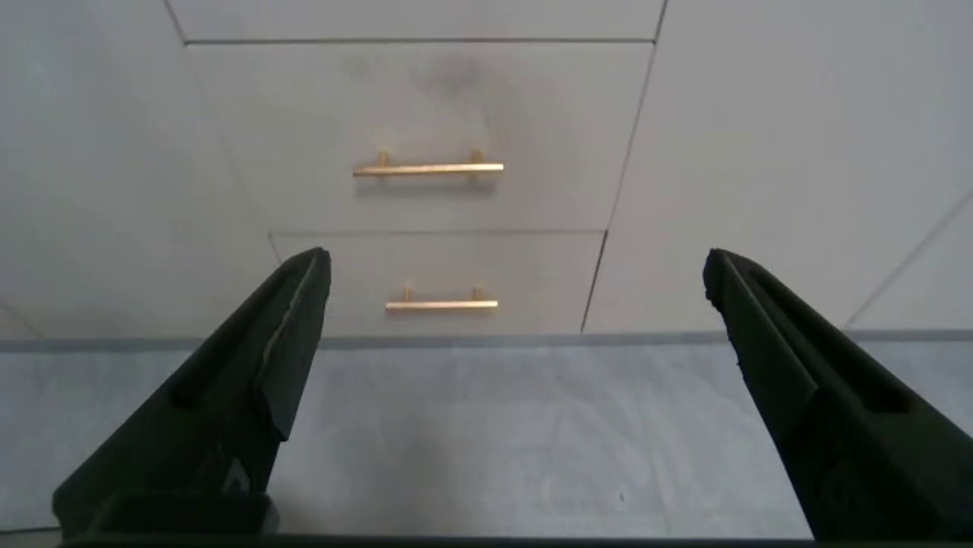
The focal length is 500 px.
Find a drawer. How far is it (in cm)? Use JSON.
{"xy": [320, 104], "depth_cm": 42.9}
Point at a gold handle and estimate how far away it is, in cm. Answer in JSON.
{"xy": [478, 303], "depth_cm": 61.5}
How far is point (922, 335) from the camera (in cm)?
82.4
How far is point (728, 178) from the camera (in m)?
0.504
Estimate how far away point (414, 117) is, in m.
0.440
